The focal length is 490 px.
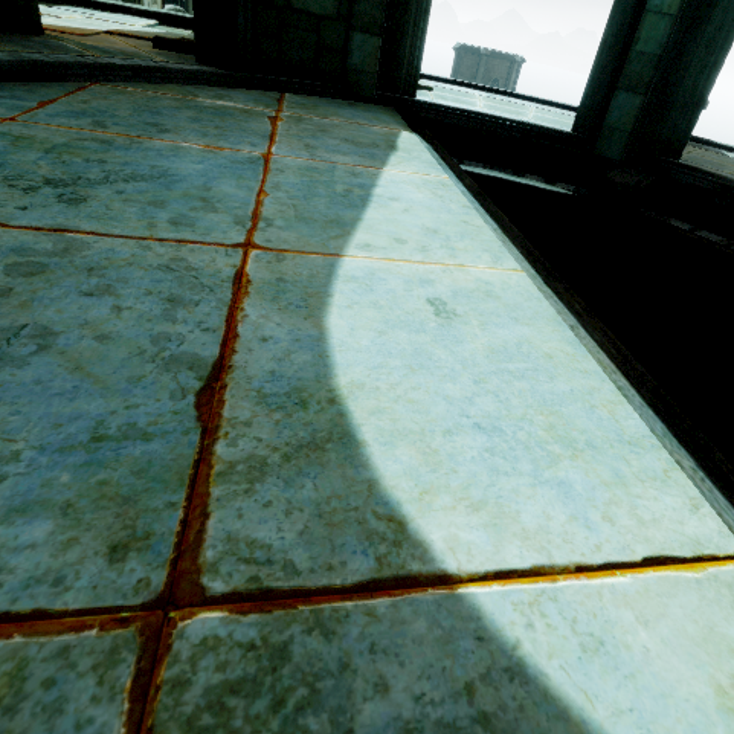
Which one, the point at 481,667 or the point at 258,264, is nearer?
the point at 481,667

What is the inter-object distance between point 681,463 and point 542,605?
1.01 m

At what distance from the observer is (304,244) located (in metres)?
2.36

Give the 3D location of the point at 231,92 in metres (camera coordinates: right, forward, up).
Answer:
(-1.43, 5.19, 2.96)

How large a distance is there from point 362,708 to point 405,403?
80cm

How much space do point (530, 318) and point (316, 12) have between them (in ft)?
17.5

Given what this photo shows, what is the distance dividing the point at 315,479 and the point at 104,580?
18.1 inches

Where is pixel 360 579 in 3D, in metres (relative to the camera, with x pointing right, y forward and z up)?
(-0.01, 1.07, -0.44)

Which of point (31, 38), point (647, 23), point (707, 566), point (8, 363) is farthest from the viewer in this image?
point (31, 38)

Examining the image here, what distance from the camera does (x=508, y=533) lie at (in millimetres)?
1196

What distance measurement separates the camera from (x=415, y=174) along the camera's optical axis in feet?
12.0

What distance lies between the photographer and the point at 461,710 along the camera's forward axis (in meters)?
0.90

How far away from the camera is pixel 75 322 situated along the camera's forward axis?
1658 mm

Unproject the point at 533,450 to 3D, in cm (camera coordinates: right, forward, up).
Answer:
(50, 143, -25)

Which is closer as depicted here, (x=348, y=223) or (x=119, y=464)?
(x=119, y=464)

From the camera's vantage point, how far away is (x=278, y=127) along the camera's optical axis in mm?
4228

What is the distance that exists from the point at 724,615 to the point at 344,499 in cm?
91

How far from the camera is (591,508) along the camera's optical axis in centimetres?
128

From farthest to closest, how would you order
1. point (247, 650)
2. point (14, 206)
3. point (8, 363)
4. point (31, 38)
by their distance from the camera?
point (31, 38)
point (14, 206)
point (8, 363)
point (247, 650)

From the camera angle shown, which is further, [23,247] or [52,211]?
[52,211]

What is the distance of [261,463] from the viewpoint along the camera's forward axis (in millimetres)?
1288

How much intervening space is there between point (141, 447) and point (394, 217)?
6.65 ft

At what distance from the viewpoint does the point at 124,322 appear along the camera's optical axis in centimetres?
169
